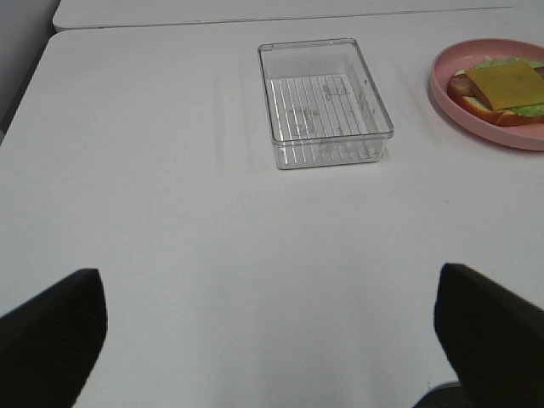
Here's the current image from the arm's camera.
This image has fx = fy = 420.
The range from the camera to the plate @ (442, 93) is 52.9 cm.
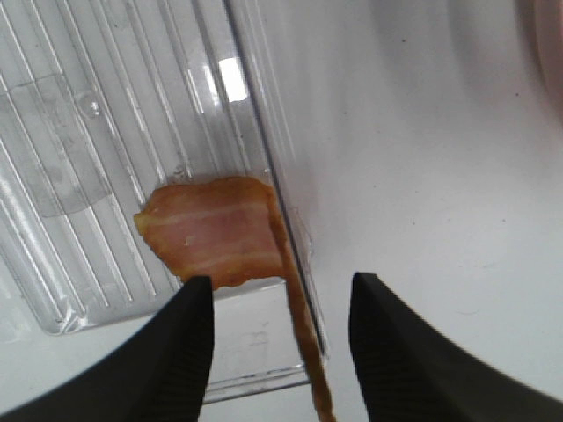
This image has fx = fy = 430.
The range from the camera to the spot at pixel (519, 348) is 20.2 cm.
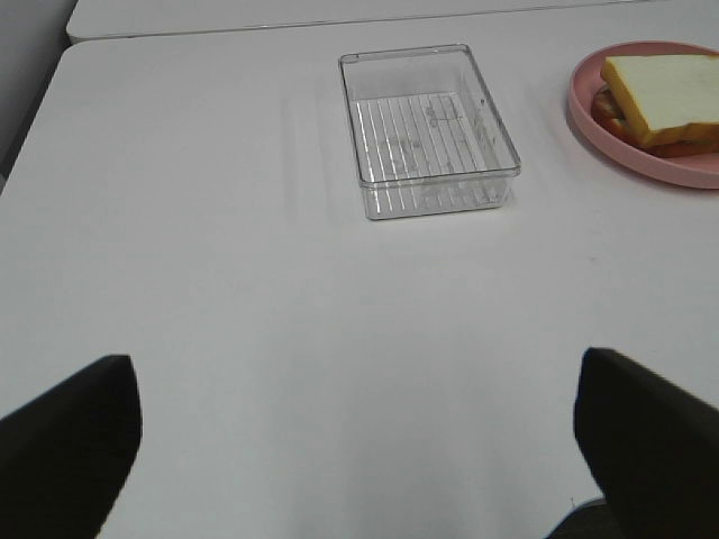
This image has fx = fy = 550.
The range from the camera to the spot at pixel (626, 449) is 10.3 cm.
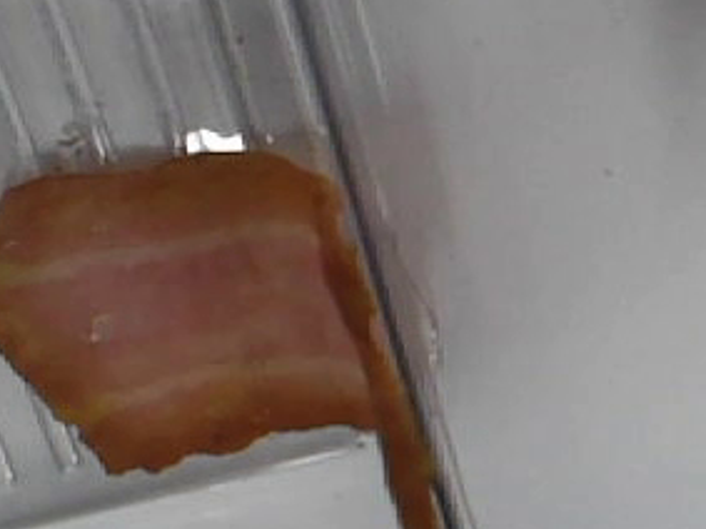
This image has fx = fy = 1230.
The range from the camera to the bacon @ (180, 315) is 18.1 cm.
